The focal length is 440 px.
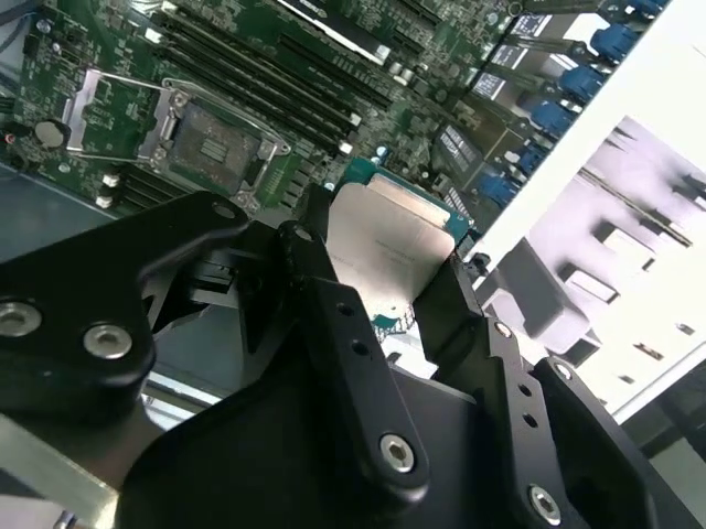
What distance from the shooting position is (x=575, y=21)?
0.979ft

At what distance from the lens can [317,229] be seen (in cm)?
12.2

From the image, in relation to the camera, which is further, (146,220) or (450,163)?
(450,163)

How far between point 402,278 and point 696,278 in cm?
40.8

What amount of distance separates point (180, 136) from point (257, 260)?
271mm

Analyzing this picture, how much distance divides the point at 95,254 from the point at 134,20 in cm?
30.0

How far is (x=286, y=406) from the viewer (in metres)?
0.070

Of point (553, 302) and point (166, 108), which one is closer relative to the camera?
point (553, 302)

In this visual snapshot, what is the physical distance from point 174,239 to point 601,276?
0.414 metres

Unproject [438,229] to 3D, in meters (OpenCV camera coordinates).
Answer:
(0.028, -0.010, 0.140)

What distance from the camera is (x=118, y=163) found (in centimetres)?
34.9

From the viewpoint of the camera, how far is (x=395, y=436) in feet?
0.209

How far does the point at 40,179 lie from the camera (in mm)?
351

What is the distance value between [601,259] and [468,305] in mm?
331

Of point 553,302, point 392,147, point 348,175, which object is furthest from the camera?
point 392,147

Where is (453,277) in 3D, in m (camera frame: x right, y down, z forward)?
(0.032, 0.005, 0.138)

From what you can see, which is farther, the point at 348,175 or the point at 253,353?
the point at 348,175

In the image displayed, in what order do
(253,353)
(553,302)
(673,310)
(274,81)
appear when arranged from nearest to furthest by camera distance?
1. (253,353)
2. (553,302)
3. (274,81)
4. (673,310)

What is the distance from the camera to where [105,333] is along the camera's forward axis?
6.1cm

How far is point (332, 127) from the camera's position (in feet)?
1.087

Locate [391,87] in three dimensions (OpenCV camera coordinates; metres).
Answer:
(0.029, -0.128, 0.320)

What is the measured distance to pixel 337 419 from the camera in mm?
65

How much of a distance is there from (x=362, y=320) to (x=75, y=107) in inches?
11.02
